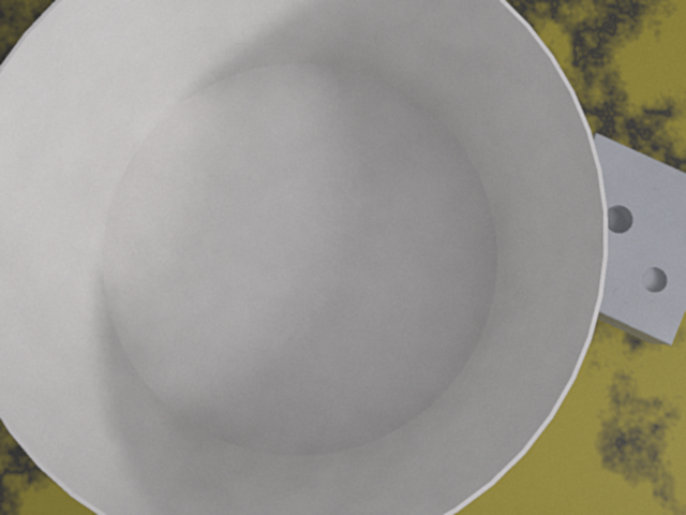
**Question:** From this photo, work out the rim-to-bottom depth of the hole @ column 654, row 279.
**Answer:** 0.004 meters.

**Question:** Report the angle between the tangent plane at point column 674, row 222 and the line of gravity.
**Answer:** 90°.

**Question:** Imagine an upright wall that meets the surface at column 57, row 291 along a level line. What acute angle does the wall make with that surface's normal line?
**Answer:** 85°.

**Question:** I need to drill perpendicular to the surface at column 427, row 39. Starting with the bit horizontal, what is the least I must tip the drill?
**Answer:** 4°.

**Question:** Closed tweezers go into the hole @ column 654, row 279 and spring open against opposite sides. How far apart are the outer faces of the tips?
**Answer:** 0.014 meters.

